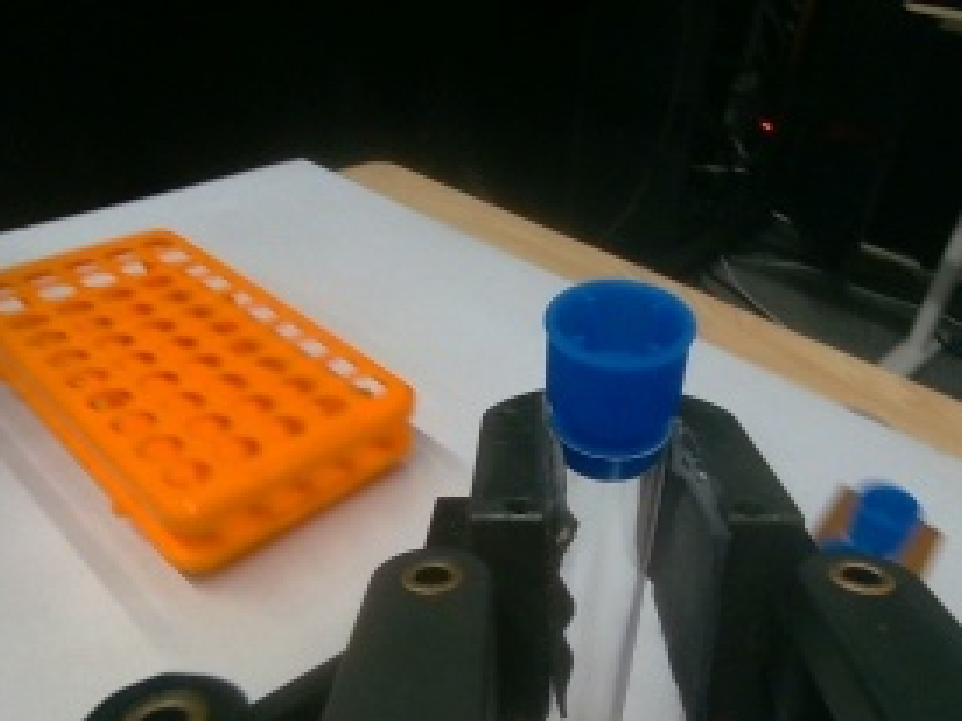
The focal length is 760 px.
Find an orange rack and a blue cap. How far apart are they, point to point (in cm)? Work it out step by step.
Orange rack: at (215, 407), depth ≈ 33.7 cm
Blue cap: at (617, 323), depth ≈ 7.1 cm
Offset across the image ≈ 14.7 cm
Depth offset = 33.7 − 7.1 = 26.6 cm
Total distance = √(offset across the image² + depth offset²) = √(14.7² + 26.6²) = 30.4 cm
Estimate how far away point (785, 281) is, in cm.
200.0
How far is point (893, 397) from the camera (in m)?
0.505
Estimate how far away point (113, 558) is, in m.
0.326
